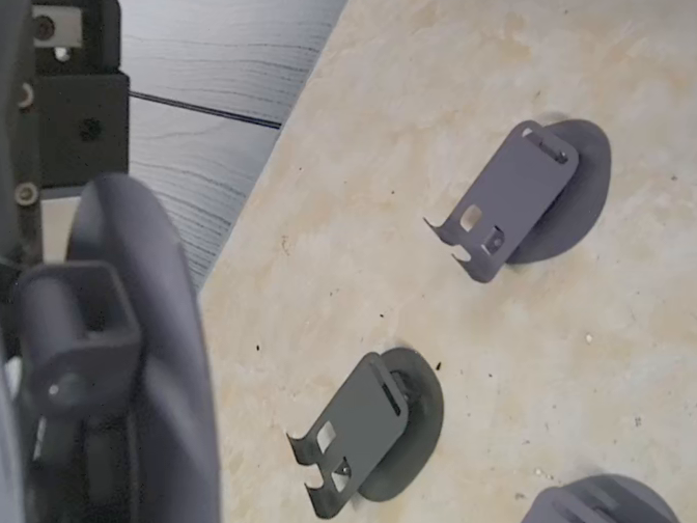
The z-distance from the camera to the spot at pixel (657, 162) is 35.4 centimeters.
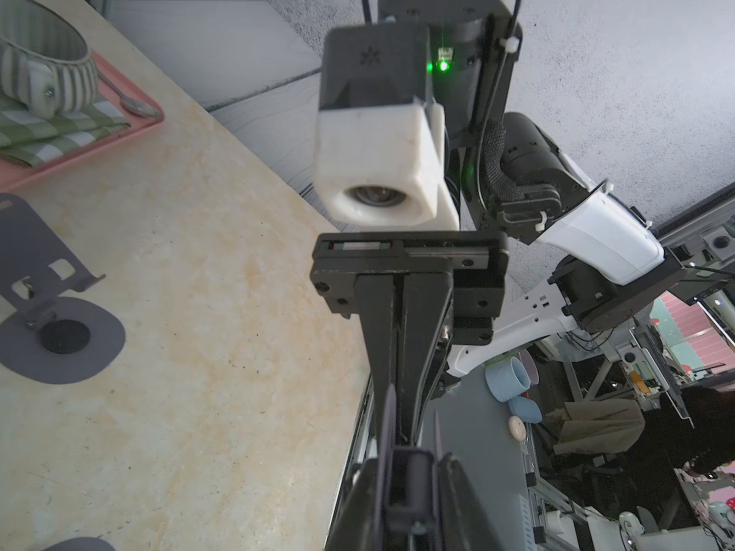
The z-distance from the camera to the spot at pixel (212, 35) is 60.0 centimeters.
